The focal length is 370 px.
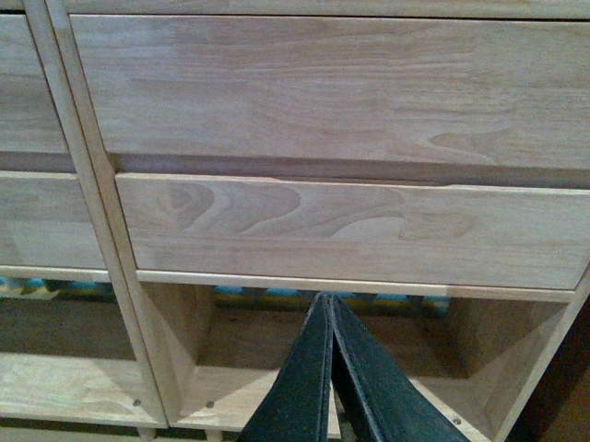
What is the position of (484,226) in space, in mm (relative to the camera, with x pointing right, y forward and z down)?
(216, 417, 2)

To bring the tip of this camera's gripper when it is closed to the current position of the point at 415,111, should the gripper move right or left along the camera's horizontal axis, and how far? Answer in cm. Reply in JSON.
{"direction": "right", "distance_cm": 10.6}

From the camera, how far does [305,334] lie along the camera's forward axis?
0.080 m

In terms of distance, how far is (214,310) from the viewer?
0.974 meters

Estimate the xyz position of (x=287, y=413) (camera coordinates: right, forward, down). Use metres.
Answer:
(-0.001, 0.061, 0.031)

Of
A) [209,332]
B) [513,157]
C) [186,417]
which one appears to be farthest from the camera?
[209,332]

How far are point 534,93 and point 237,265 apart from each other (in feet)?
1.206

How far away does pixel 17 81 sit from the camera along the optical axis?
0.357m

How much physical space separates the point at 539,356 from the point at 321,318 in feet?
2.039

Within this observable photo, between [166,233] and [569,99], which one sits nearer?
[569,99]

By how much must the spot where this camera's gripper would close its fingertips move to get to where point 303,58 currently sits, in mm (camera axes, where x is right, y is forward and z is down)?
(0, 226, -172)

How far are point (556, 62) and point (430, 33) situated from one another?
0.114 meters

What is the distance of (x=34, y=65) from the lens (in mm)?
347

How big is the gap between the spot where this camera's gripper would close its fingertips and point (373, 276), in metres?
0.383

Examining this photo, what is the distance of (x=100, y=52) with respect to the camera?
0.336 meters

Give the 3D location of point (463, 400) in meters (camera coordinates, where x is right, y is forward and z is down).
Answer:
(0.345, 0.746, 0.359)

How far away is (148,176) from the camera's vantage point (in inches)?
16.24

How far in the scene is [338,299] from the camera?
94mm

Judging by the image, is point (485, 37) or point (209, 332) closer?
point (485, 37)

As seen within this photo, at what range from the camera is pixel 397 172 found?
0.394 metres

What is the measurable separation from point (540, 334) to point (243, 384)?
0.565 m

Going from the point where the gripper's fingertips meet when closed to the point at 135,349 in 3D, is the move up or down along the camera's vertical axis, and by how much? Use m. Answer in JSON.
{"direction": "down", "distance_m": 0.177}

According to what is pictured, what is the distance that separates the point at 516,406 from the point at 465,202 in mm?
445

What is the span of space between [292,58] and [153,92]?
13.9cm

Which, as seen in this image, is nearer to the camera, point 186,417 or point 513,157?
point 513,157

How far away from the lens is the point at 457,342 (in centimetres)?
85.7

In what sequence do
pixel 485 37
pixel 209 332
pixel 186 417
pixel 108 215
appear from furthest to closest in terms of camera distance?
pixel 209 332 > pixel 186 417 > pixel 108 215 > pixel 485 37
